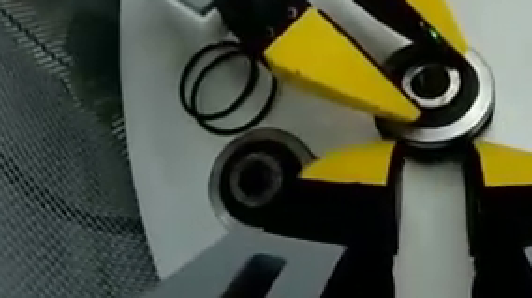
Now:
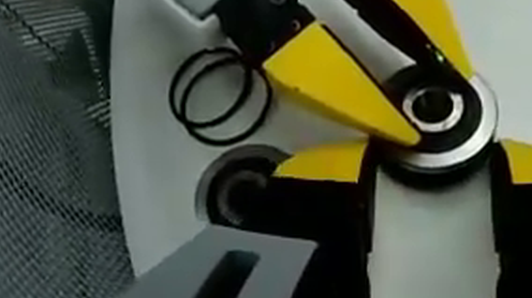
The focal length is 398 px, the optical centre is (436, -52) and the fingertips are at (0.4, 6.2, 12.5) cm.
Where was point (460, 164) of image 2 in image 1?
[459, 137]
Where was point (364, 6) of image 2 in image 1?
out of view
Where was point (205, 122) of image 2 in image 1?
[214, 114]
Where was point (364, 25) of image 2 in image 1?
[359, 9]
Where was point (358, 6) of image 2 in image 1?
out of view
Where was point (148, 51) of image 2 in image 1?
[157, 52]
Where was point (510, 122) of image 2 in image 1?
[504, 97]
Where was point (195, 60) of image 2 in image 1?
[202, 56]
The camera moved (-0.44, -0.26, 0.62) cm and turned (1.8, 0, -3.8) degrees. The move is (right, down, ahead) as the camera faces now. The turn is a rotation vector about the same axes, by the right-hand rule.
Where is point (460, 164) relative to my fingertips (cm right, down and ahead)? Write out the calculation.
In image 1: (459, 137)
Lens distortion: too large to triangulate
Depth ≈ 10.9 cm
Right of the camera ≈ 0.7 cm
Down from the camera ≈ 6.6 cm
From the fingertips = (right, down, depth) - fingertips = (0.7, 6.6, 10.9) - (0.4, 6.2, 12.5) = (0.3, 0.4, -1.6) cm
Would closing now pinch that exact spot? yes
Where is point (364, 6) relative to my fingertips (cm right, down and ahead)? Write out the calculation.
In image 1: out of view, so can't triangulate
Depth ≈ 13.4 cm
Right of the camera = (x - centre x) × depth / focal length = (364 - 436) × 13.4 / 398 = -2.4 cm
Down from the camera = (y - centre y) × depth / focal length = (6 - (-52)) × 13.4 / 398 = 2.0 cm
From the fingertips = (right, down, depth) - fingertips = (-2.4, 2.0, 13.4) - (0.4, 6.2, 12.5) = (-2.8, -4.2, 0.9) cm
Would closing now pinch that exact spot? no
